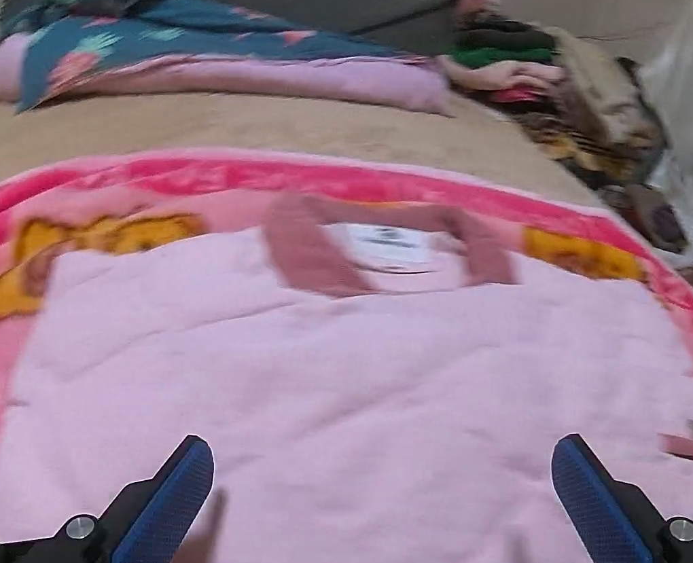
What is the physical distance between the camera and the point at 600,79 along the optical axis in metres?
1.332

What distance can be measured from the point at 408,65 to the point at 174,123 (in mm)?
704

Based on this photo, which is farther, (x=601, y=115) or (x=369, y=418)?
(x=601, y=115)

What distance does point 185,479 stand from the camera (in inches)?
3.62

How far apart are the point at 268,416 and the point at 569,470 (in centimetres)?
11.6

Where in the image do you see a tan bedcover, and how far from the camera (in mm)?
(109, 132), 651 mm

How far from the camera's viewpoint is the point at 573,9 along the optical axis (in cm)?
177.4

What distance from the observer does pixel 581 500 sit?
0.270 feet

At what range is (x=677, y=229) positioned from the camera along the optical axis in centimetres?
120.9

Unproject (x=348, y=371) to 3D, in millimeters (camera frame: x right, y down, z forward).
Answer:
(1, 41, 189)

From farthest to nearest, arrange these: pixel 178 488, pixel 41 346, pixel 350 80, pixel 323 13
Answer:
pixel 323 13
pixel 350 80
pixel 41 346
pixel 178 488

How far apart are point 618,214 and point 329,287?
5.058ft

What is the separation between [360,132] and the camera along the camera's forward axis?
809mm

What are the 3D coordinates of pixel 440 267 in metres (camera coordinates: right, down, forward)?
(0.083, -0.013, 0.366)

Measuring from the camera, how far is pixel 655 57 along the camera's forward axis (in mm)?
1327

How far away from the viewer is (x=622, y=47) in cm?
155.0

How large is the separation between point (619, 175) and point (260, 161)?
168.8 cm

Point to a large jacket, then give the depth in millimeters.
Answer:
(340, 384), 182 millimeters

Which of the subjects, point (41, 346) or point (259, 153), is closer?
point (41, 346)
